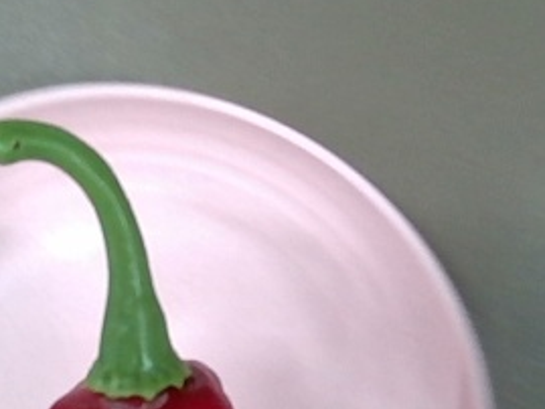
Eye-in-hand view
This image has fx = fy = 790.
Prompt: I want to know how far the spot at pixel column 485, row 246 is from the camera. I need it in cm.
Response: 22.9 centimetres

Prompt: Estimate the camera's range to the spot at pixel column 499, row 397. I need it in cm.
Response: 23.0 centimetres

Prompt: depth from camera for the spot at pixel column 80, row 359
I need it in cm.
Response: 21.5 centimetres

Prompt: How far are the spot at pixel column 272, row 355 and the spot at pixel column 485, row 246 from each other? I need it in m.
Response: 0.068 metres

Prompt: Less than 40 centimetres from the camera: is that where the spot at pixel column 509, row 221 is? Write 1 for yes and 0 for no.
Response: 1

